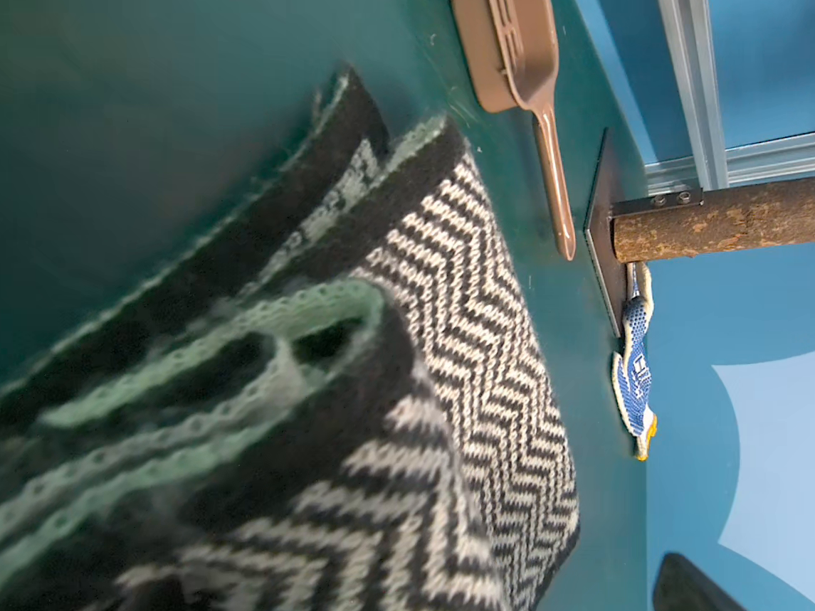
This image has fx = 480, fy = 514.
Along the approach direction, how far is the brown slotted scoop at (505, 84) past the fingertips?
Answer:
I'd say 18.2 cm.
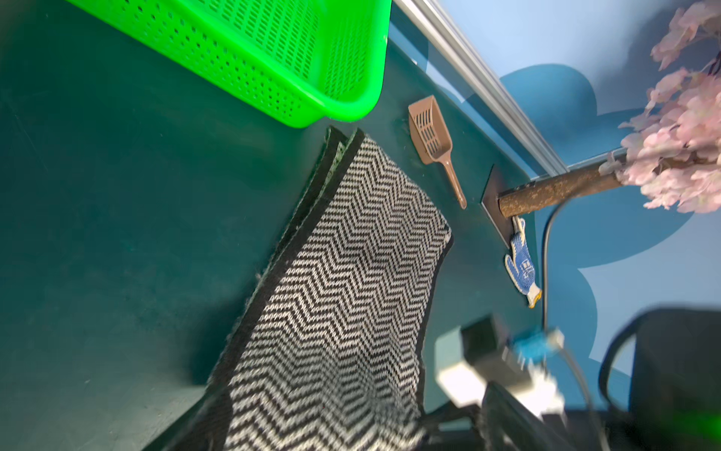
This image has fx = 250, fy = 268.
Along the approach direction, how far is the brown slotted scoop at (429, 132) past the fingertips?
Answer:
I'd say 40.6 cm.
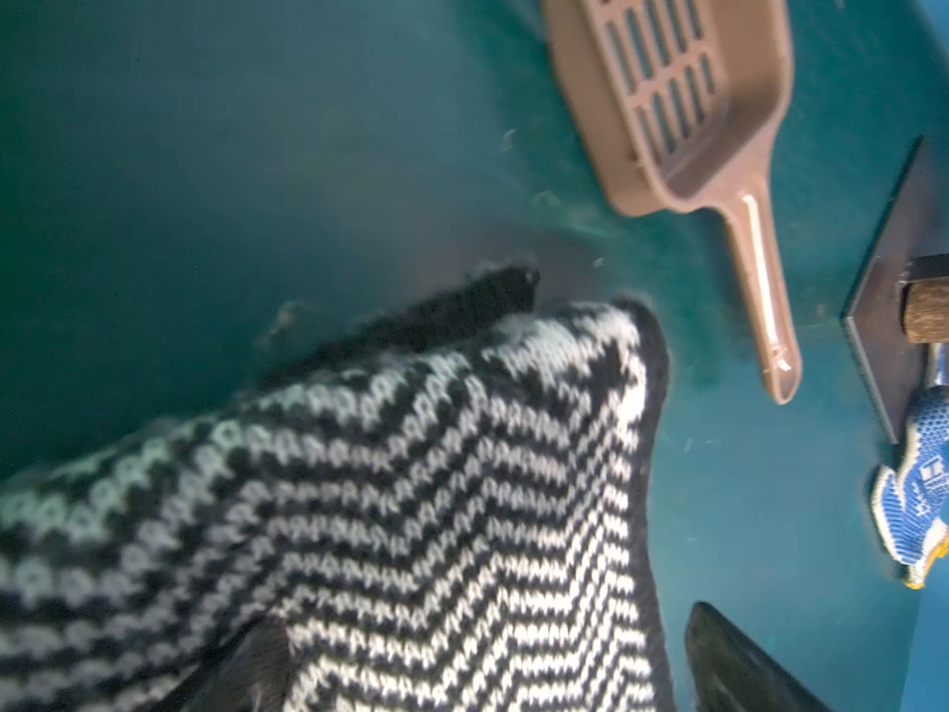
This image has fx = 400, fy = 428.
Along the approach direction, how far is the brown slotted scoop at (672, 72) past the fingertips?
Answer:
I'd say 8.9 cm.
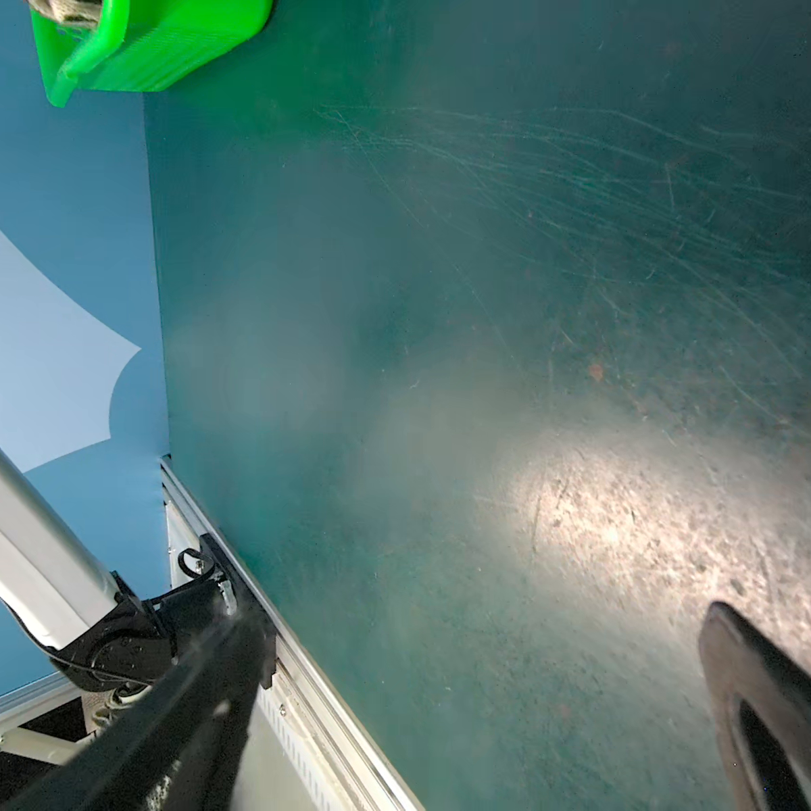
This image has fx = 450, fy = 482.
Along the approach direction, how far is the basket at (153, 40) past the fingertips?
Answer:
I'd say 30.1 cm.
